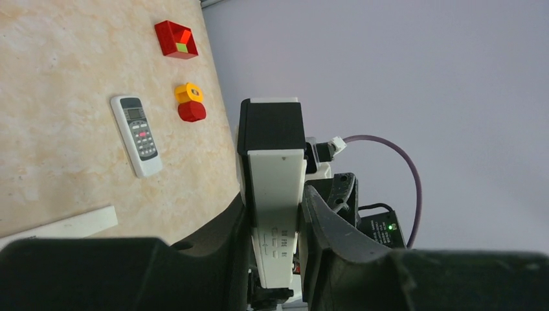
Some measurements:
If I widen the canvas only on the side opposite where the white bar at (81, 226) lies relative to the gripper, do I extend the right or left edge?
Right
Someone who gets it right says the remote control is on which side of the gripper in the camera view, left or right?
Left
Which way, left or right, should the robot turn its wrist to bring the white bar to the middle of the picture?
Left
